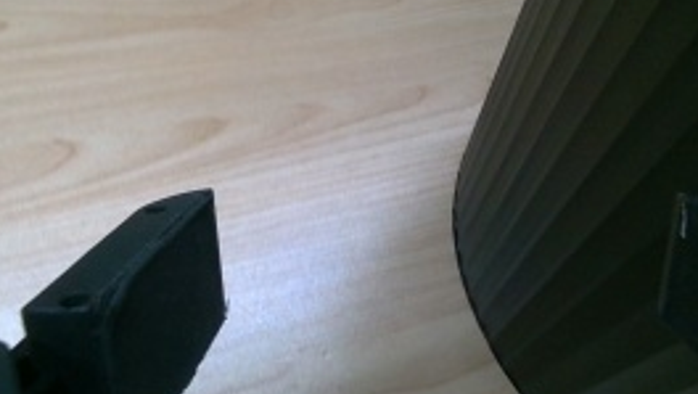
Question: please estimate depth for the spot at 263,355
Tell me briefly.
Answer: Roughly 0.171m.

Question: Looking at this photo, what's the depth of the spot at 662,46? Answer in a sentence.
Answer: It's 0.083m away.

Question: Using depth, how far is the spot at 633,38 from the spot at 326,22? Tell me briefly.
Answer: Approximately 0.182m.

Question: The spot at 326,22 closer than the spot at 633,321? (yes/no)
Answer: No

